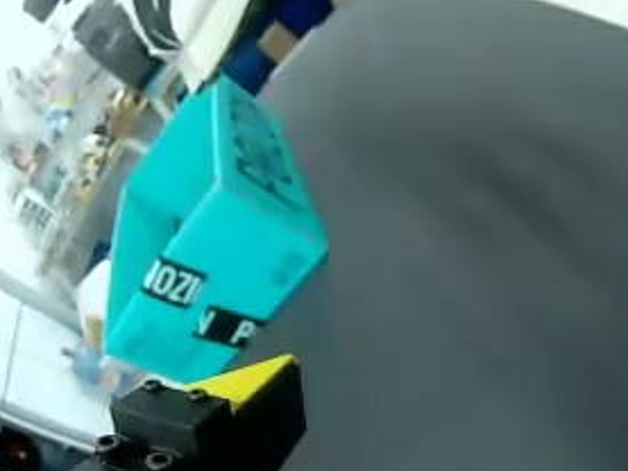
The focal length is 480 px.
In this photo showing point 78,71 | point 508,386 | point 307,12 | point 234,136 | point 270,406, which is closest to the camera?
point 270,406

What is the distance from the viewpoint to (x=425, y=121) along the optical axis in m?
0.535

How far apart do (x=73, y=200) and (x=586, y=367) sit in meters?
3.198

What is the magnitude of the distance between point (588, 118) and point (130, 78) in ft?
8.761

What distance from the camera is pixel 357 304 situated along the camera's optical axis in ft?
1.584

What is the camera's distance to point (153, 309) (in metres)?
0.530

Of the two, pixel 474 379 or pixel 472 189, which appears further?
pixel 472 189

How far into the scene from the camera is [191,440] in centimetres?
7.7

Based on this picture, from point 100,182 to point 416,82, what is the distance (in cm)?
257.4

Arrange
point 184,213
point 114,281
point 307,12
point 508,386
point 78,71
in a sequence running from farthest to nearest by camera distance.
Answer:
point 78,71, point 307,12, point 184,213, point 114,281, point 508,386

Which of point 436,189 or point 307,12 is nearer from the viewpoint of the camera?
point 436,189

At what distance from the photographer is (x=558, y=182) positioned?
0.358 meters

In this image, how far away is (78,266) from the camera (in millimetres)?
3407

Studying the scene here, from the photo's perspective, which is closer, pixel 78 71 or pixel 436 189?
pixel 436 189

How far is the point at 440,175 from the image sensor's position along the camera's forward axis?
1.551 feet

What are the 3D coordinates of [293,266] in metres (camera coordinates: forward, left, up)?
(0.549, 0.024, -0.035)

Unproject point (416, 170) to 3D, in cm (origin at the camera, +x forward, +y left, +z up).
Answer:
(50.6, -11.0, 7.0)

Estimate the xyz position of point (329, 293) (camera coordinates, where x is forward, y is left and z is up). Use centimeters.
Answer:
(52.2, -1.6, -6.2)

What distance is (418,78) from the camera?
59.1 centimetres

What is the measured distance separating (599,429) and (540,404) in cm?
4.8

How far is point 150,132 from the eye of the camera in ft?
9.675

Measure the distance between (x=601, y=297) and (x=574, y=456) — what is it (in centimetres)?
11.6

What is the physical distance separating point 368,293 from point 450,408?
0.519 ft
